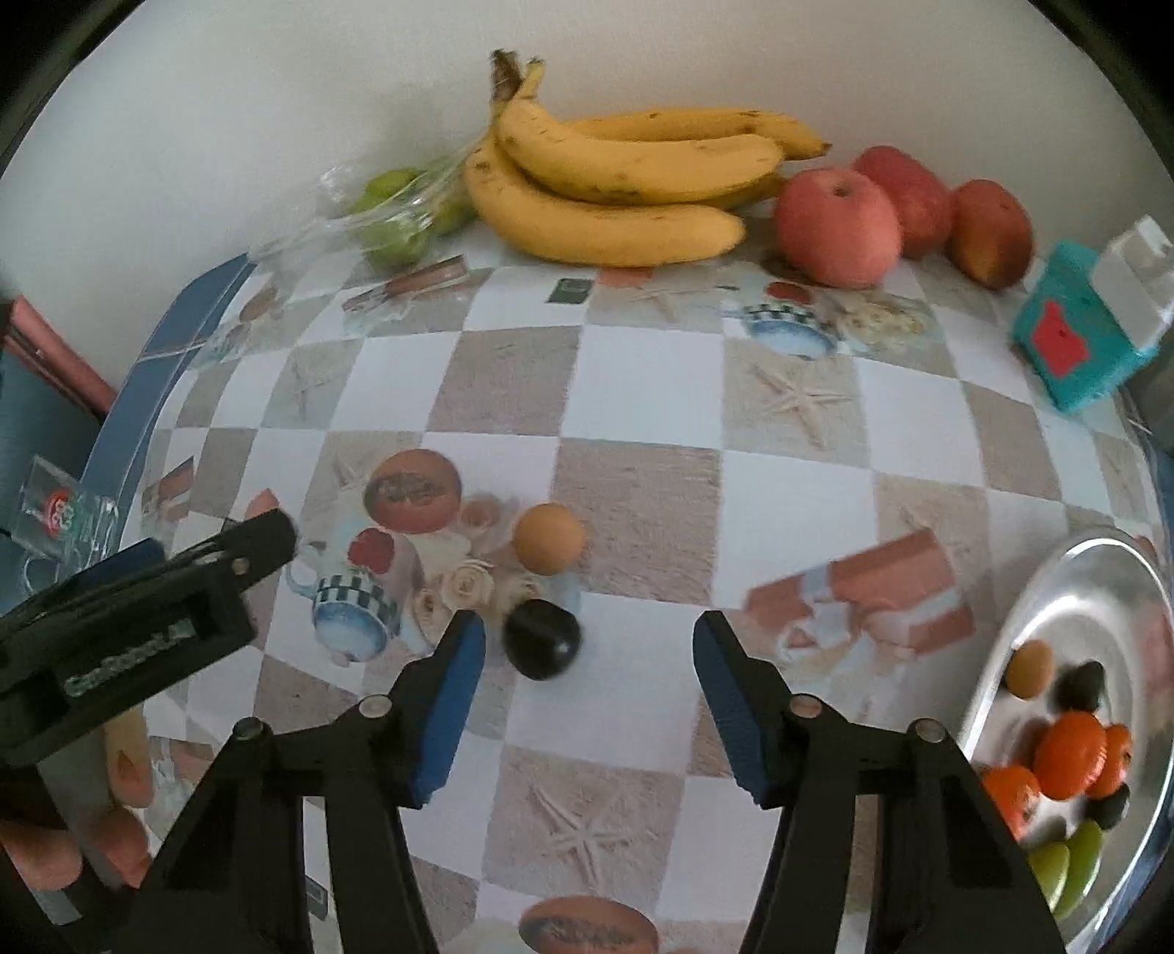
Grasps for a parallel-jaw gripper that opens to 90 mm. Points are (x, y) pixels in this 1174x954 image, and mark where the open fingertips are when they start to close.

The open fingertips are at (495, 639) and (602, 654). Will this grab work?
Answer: Yes

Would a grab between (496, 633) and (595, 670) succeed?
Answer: Yes

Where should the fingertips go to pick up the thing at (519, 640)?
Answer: [[474, 600], [628, 682]]

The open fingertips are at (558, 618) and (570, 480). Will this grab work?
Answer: No

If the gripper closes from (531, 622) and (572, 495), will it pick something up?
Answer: No

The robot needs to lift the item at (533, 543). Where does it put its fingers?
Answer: [[504, 585], [601, 506]]

